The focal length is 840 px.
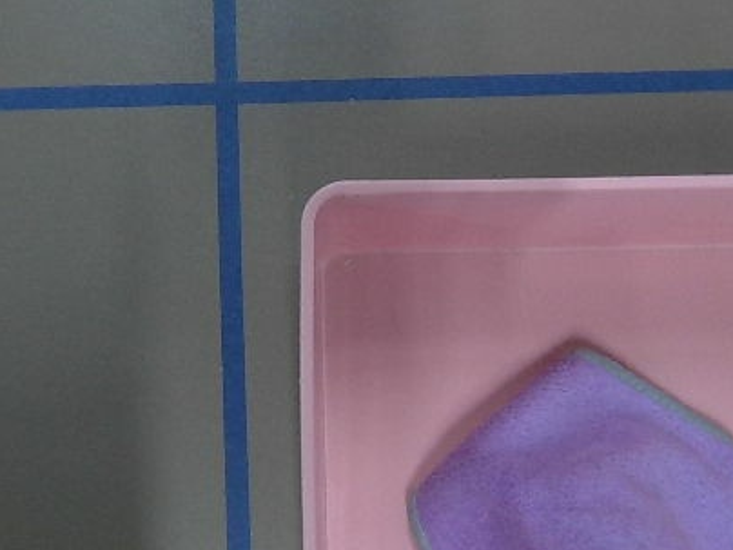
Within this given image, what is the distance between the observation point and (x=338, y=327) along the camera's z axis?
0.372m

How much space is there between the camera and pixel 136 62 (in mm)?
377

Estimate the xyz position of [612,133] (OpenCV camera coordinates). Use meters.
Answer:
(0.113, -0.065, 0.397)

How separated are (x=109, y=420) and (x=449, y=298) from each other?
15.9 centimetres

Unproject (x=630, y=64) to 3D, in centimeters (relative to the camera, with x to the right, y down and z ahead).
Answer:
(12.3, -9.8, 40.1)

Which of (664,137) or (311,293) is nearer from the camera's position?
(311,293)

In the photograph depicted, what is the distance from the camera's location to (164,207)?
372 millimetres

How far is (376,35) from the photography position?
390 mm

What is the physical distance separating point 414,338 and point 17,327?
175 millimetres

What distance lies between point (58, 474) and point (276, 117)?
0.185 metres

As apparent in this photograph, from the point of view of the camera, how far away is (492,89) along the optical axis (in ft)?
1.289

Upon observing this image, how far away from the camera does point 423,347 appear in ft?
1.232

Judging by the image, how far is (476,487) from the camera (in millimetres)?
359

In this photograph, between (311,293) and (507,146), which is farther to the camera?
(507,146)

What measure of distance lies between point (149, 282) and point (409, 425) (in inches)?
5.17

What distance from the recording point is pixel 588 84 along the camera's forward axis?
398 mm

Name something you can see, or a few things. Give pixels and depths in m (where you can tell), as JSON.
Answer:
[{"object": "purple cloth", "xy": [605, 543], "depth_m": 0.346}, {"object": "pink bin", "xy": [316, 396]}]

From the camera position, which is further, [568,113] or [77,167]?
[568,113]
